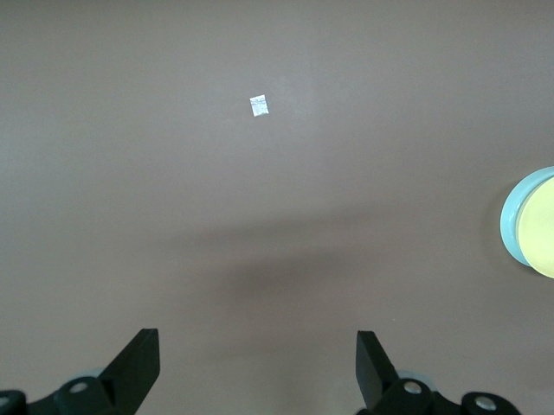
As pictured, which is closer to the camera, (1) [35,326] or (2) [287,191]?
(2) [287,191]

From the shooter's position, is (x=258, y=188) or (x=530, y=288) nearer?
(x=258, y=188)

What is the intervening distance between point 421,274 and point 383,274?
0.218ft

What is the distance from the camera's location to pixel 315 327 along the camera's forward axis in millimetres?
602

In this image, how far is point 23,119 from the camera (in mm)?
533

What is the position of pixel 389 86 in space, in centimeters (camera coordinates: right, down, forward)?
(17.4, -19.9, 53.2)

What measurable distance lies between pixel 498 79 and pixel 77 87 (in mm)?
670

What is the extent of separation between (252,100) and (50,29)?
12.80 inches

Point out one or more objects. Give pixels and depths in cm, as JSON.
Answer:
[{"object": "small white scrap", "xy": [259, 106], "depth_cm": 53.4}]

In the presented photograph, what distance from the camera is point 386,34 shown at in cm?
51.9

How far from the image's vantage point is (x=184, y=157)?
546 mm

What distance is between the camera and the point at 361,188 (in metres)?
0.560

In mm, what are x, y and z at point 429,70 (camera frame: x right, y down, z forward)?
(238, -224, 529)

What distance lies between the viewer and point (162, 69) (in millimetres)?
523

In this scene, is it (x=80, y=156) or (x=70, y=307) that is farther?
(x=70, y=307)

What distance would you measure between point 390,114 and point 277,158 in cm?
19.6

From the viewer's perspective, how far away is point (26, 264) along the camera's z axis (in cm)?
57.4

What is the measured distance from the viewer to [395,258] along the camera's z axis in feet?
1.910
